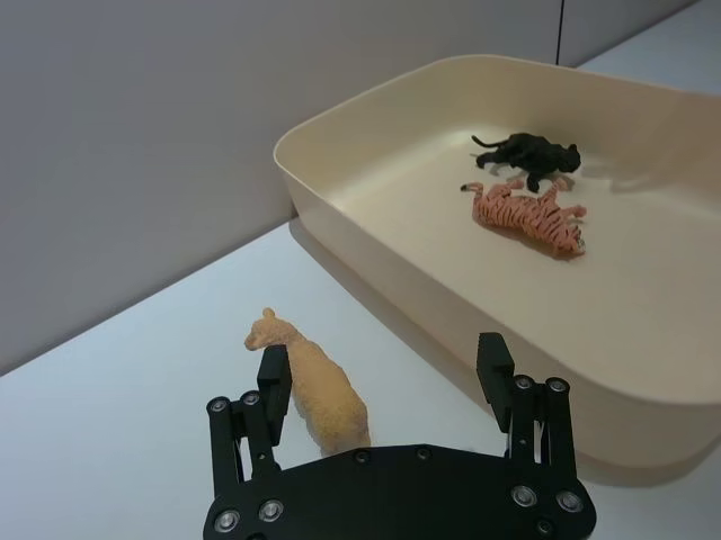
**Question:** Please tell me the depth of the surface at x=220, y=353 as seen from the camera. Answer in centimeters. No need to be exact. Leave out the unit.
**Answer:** 31

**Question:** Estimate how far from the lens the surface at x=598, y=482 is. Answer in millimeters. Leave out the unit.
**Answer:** 226

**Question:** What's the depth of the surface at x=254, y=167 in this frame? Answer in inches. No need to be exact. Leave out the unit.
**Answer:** 14

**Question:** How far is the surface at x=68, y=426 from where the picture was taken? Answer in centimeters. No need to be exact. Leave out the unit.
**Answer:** 27

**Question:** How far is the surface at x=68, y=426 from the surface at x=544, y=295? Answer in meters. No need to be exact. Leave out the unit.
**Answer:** 0.32

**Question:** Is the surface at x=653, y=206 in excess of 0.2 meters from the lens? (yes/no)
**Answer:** yes

